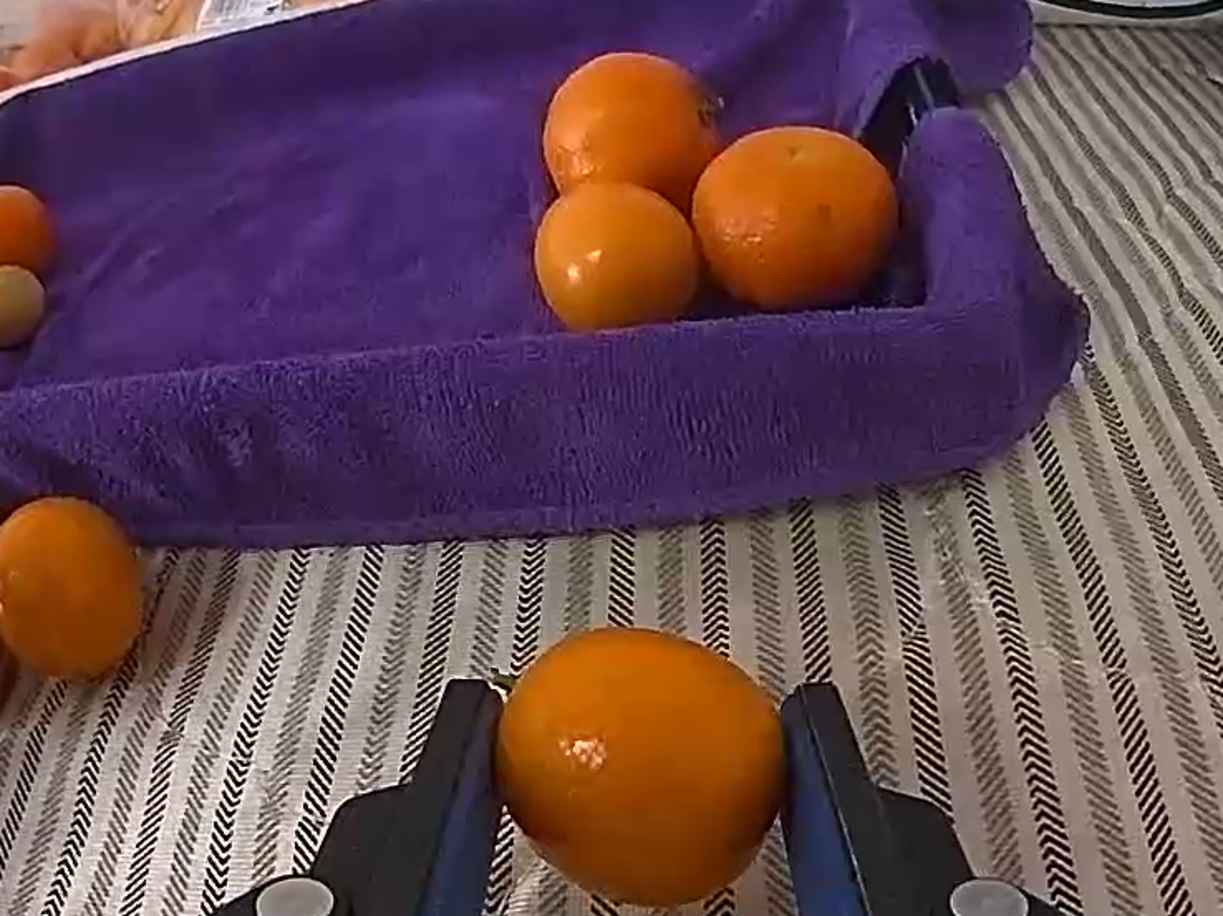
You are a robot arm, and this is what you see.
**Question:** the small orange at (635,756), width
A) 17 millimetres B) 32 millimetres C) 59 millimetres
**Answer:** B

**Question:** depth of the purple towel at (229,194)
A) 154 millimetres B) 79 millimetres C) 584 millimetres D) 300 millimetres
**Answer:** D

